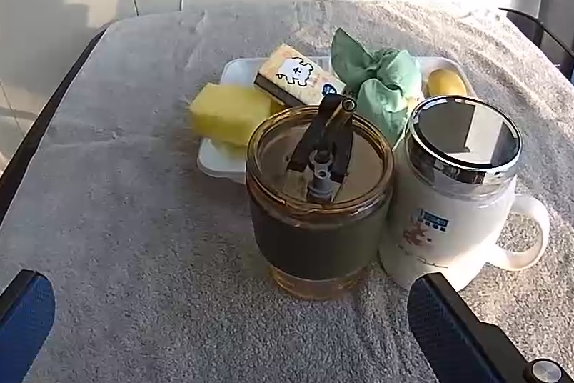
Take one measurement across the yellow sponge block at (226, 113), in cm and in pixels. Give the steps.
Actual span ≈ 6.3 cm
Edges: (207, 136), (250, 86)
Span in pixels = √((250 − 207)² + (136 − 86)²) = 66 px
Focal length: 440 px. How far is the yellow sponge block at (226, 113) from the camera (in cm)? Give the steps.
Distance from the camera = focal length × actual span / span in pixels = 440 × 6.3 / 66 = 42.0 cm
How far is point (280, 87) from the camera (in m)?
0.387
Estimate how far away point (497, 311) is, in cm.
25.8
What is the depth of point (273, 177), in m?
0.249
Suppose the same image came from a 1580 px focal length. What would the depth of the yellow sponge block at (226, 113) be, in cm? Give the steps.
Distance from the camera = focal length × actual span / span in pixels = 1580 × 6.3 / 66 = 150.8 cm
